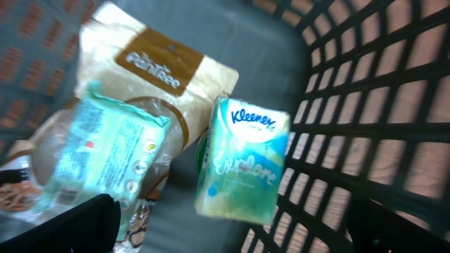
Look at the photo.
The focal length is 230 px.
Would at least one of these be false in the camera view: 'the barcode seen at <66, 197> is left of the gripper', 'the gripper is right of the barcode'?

no

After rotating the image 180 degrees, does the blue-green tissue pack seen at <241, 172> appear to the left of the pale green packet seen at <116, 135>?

yes

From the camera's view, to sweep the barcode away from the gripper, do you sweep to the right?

no

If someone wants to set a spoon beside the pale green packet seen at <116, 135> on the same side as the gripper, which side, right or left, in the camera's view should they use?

right

